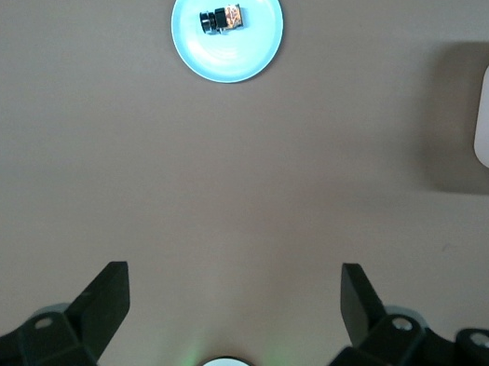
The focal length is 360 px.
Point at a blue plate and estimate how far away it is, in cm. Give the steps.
Location: (231, 56)
Endpoints: (171, 24), (282, 24)
Size in the image = 282 - 171 = 111 px
True size ~ 18.4 cm
Depth = focal length * true size / size in the image = 360 * 18.4 / 111 = 59.7 cm
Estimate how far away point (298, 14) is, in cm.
59.9
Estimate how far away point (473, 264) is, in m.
0.65
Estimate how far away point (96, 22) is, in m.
0.62
